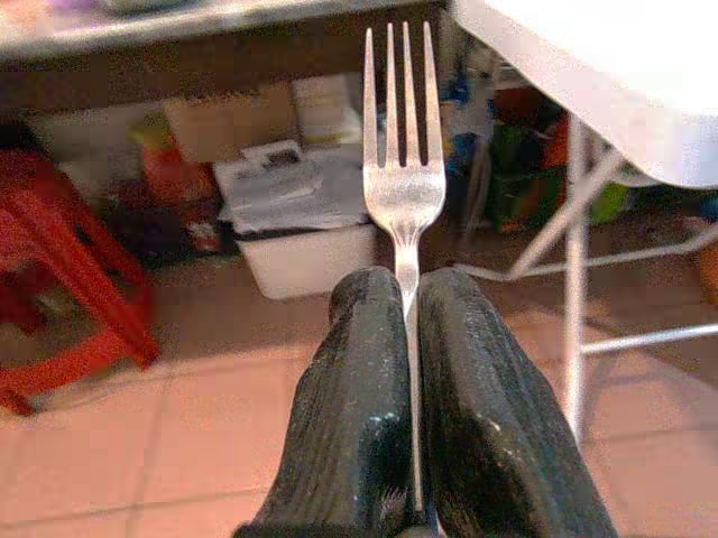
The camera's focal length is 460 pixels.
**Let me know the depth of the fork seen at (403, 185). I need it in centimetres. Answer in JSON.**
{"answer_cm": 12}

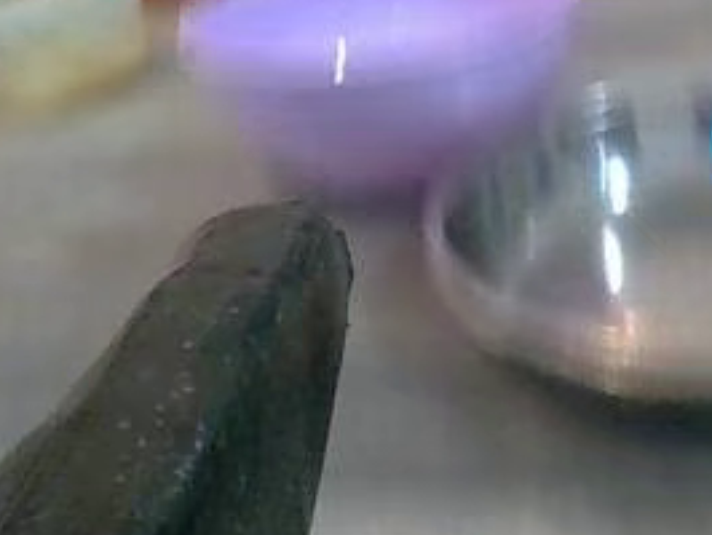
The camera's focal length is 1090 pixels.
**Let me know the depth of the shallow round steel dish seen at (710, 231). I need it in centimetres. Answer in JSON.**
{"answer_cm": 31}

